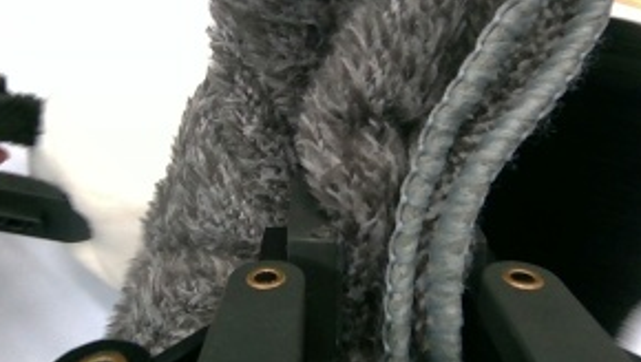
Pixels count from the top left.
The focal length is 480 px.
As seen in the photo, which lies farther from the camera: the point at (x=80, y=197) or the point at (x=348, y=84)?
point at (x=80, y=197)

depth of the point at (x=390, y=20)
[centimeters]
8.1

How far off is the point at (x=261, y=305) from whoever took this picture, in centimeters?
6.7

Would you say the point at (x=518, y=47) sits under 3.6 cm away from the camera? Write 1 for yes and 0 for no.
0

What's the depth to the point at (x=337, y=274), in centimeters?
8.0

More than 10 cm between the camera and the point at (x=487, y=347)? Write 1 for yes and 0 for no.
0

